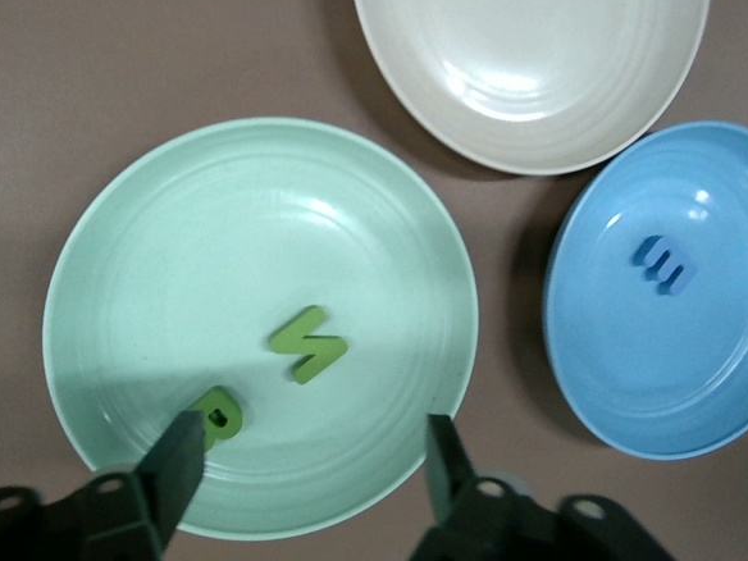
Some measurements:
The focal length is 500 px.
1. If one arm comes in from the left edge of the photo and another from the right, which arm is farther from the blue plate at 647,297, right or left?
Left
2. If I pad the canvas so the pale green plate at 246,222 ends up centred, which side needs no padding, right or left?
Right
